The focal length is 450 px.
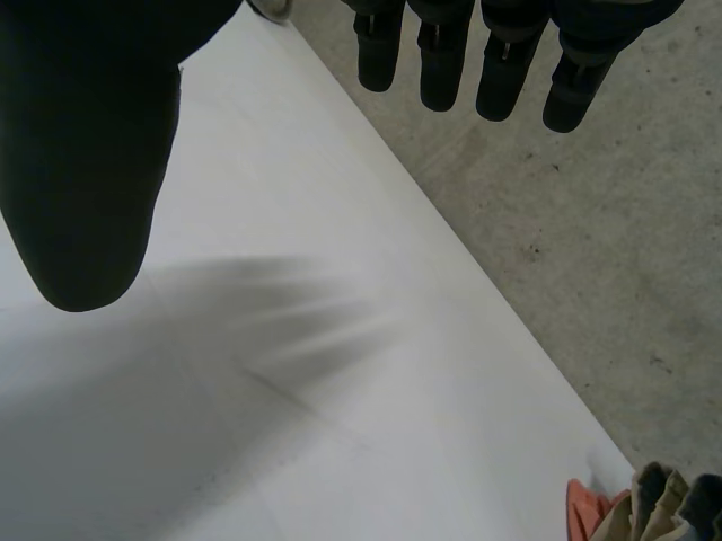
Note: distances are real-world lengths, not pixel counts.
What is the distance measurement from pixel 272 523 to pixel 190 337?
0.268 feet

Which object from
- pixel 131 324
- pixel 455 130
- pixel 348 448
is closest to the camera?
pixel 131 324

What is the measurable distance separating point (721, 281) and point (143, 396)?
63.0cm

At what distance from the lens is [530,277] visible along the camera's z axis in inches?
24.92

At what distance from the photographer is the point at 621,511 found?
316mm

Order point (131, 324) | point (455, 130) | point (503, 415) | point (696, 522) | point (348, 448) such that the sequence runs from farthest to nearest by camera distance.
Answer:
point (455, 130) → point (503, 415) → point (696, 522) → point (348, 448) → point (131, 324)

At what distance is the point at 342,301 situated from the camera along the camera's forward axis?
29.9cm

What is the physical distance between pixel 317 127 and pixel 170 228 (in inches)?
12.24

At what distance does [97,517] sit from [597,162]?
0.64 meters

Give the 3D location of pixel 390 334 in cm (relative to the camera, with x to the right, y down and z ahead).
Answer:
(2.4, 4.8, 31.9)

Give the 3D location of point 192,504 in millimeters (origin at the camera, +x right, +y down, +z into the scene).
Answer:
(-56, 80, 148)

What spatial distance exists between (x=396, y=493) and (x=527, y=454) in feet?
0.60

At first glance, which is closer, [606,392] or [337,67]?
[606,392]

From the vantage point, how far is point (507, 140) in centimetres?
64.0

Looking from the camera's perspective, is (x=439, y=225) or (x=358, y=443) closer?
(x=358, y=443)

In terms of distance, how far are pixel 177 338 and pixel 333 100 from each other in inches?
21.11

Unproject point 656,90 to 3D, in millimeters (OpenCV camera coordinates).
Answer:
(372, -220, 548)

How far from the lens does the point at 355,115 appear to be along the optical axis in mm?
698

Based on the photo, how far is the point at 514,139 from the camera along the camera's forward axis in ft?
2.08

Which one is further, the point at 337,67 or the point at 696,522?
the point at 337,67

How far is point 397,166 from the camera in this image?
2.248 feet

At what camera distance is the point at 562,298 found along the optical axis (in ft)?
2.01

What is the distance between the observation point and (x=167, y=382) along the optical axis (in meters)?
0.17
